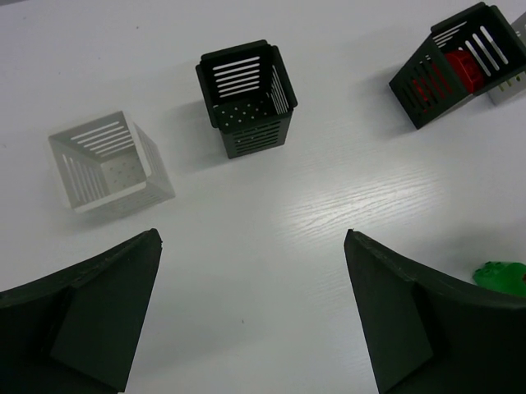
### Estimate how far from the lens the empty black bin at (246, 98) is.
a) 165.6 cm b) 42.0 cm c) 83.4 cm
b)

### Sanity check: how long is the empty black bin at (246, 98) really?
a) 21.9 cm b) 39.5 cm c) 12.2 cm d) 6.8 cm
c)

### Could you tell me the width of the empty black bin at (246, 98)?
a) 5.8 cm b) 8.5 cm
b)

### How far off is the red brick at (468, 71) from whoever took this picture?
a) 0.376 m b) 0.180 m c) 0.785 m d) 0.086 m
a)

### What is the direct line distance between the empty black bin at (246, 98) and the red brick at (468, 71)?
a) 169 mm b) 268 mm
b)

